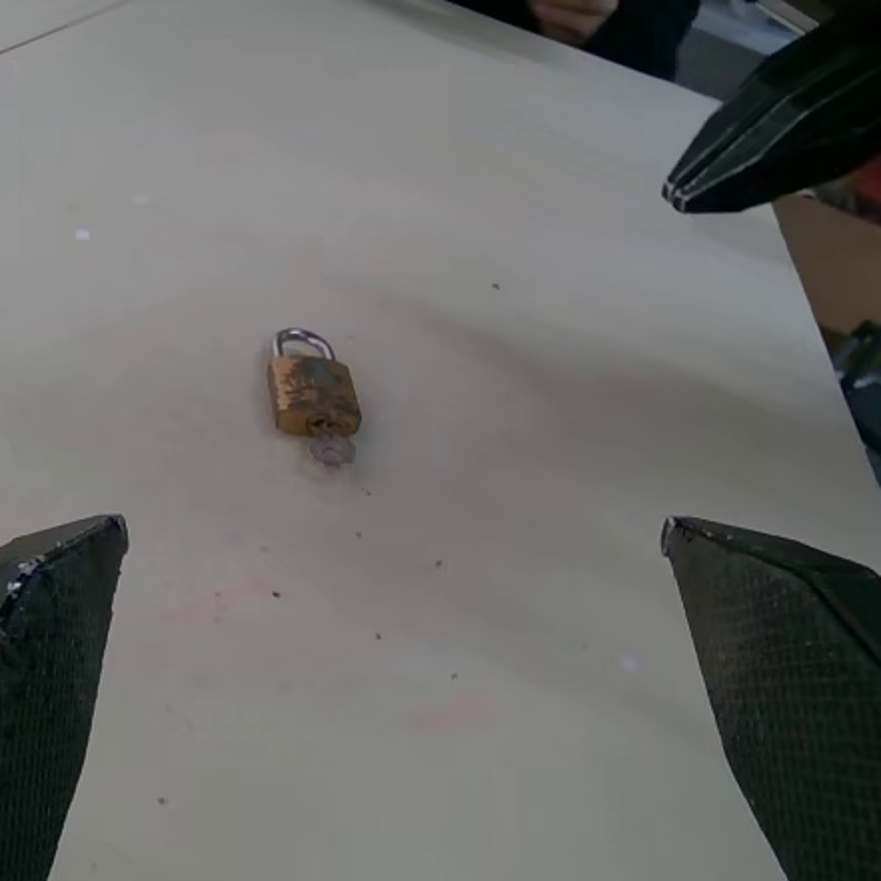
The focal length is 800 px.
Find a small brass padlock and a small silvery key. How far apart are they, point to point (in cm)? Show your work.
Small brass padlock: pixel (314, 390), depth ~ 21.9 cm
Small silvery key: pixel (332, 446), depth ~ 21.8 cm
Gap in the image plane ~ 1.6 cm
Depth gap = 21.9 - 21.8 = 0.1 cm
Total distance = sqrt(gap in the image plane**2 + depth gap**2) = sqrt(1.6**2 + 0.1**2) = 1.6 cm
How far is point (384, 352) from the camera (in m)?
0.255
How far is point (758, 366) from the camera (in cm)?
32.4
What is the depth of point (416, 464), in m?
0.223
